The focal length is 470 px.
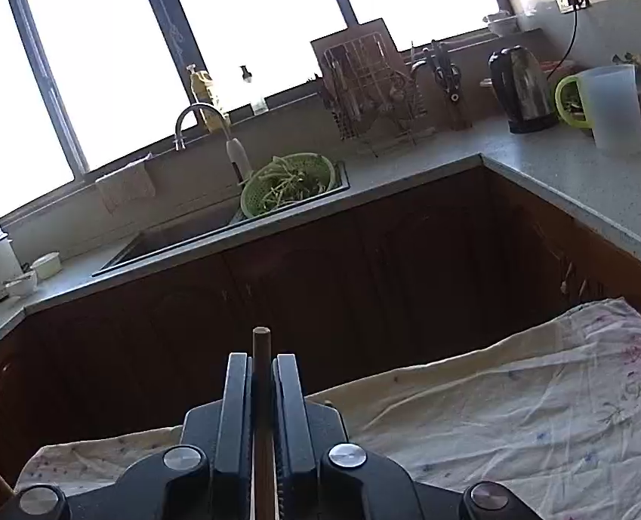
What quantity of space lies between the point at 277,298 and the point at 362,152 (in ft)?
1.955

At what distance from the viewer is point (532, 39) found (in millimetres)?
1516

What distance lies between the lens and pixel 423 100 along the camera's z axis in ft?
4.659

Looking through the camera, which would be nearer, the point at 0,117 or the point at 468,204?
the point at 468,204

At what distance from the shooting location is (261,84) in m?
1.707

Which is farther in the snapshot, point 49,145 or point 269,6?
point 49,145

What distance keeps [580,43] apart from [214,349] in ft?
4.891

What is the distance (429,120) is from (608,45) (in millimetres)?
648

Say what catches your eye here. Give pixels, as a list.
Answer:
- chopstick (263, 355)

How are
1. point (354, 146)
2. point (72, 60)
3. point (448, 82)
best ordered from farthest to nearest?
point (72, 60) → point (354, 146) → point (448, 82)

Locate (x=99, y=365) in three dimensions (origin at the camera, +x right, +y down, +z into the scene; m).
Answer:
(-0.687, 0.341, 1.320)

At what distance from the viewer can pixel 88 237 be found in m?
1.743

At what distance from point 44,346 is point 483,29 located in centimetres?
197.0

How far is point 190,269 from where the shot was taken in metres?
1.205

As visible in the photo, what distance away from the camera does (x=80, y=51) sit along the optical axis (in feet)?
5.496

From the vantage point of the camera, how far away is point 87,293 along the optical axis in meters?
1.232

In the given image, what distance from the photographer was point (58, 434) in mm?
1242

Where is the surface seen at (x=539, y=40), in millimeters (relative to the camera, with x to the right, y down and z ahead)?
(862, -813, 1490)
